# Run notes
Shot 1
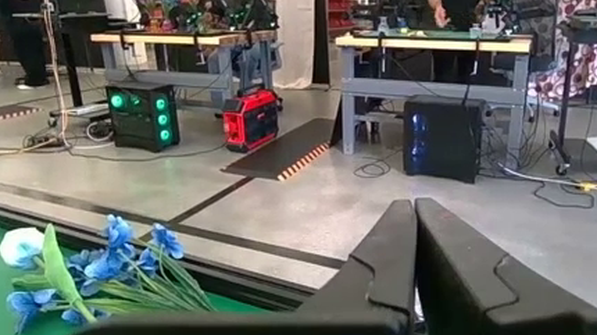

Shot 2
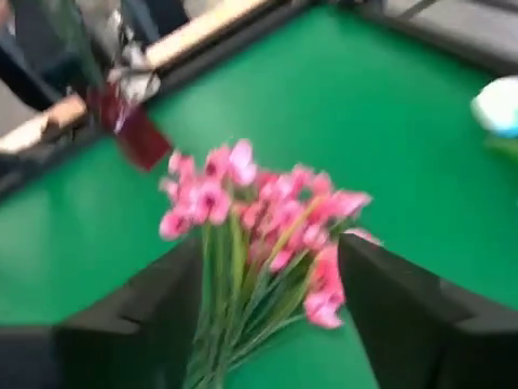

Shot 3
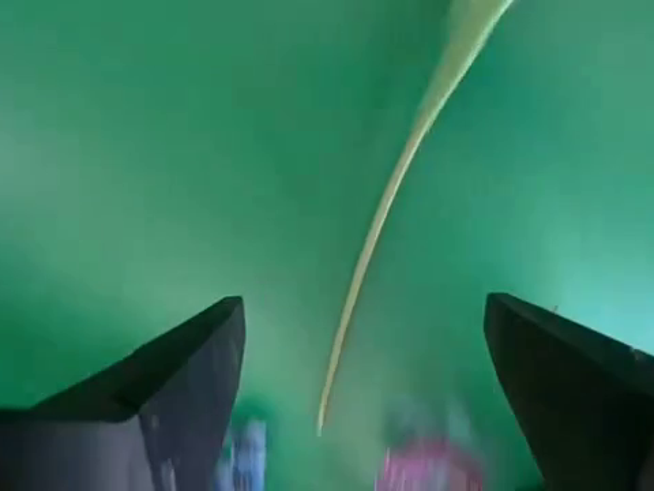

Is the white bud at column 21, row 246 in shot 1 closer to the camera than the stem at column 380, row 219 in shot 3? no
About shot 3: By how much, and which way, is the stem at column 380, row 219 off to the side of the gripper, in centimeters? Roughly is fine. right: 2
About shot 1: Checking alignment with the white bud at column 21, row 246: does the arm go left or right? left
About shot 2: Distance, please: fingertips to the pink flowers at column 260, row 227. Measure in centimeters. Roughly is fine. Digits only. 18
